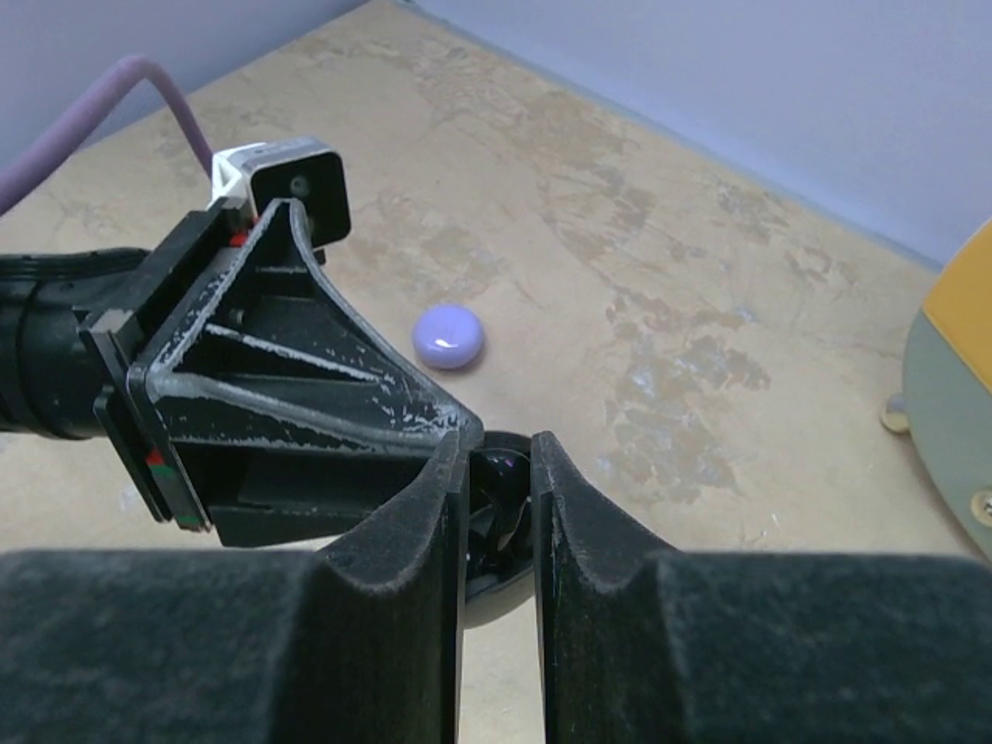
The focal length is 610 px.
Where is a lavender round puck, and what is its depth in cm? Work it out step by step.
Pixel: (448, 334)
Opposite edges: (413, 337), (484, 337)
Span in pixels = 484 - 413 = 71 px
True span ≈ 4.9 cm
Distance from the camera = focal length * true span / span in pixels = 610 * 4.9 / 71 = 42.1 cm
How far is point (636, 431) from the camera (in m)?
0.404
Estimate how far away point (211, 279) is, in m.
0.177
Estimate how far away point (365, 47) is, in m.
0.651
